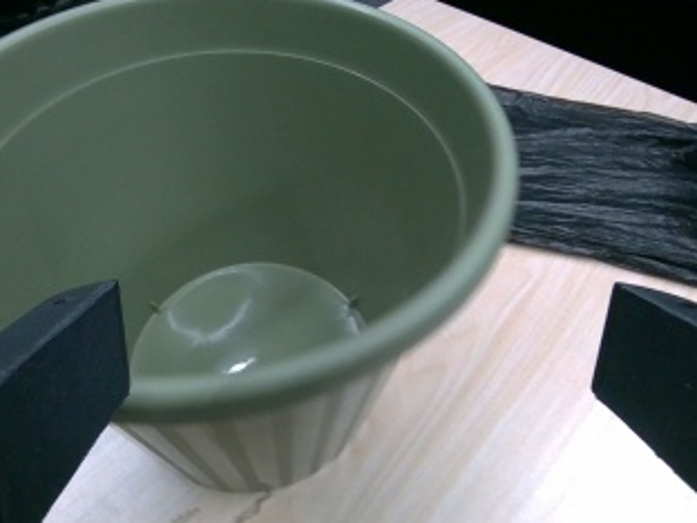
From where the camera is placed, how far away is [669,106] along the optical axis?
1.766 feet

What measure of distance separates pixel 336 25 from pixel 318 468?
24.2 centimetres

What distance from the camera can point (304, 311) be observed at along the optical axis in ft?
1.15

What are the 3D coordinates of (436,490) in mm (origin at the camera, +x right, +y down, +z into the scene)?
(52, 135, 288)

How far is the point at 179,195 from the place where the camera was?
29.9 centimetres

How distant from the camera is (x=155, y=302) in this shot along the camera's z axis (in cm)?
32.8

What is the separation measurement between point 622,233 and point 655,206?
54 mm

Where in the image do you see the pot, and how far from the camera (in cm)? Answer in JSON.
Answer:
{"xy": [213, 197], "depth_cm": 31.2}

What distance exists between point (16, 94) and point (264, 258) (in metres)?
0.18

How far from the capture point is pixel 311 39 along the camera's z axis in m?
0.26

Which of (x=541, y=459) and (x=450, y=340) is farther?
(x=450, y=340)

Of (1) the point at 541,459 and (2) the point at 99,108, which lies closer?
(2) the point at 99,108

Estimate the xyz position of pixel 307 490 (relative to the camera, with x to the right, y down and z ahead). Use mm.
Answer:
(-24, 134, 282)

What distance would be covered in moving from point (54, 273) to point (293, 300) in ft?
0.53

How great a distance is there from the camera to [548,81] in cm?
56.3

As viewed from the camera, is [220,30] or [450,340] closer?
[220,30]

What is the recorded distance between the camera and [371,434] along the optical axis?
0.30 metres

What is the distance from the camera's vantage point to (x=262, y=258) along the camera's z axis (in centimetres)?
35.5
